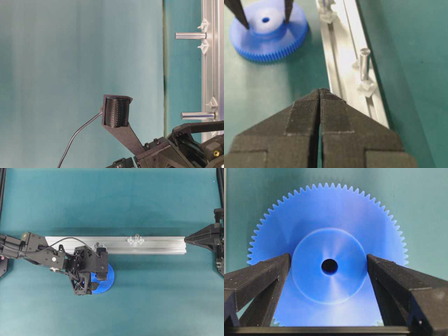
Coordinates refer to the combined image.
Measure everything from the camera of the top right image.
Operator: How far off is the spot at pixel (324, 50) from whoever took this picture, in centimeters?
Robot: The camera is 39.4 cm from the spot at pixel (324, 50).
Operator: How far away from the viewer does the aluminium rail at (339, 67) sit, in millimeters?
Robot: Maybe 379 mm.
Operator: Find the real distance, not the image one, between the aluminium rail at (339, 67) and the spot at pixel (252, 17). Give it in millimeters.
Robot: approx 163 mm
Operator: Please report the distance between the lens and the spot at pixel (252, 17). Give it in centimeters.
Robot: Looks like 43.9 cm.
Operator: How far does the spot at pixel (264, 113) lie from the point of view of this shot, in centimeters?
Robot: About 37.8 cm from the camera.
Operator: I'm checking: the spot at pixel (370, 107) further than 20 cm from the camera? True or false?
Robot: True
